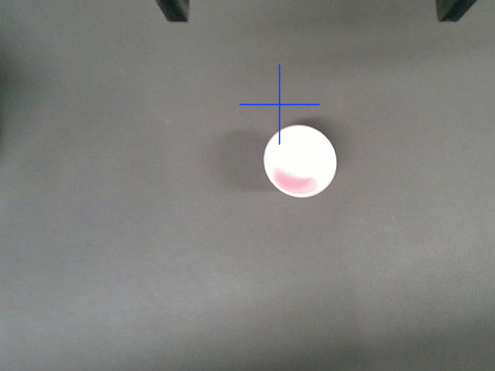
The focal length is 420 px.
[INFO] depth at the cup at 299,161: 50.0 centimetres
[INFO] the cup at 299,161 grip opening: 8.3 centimetres
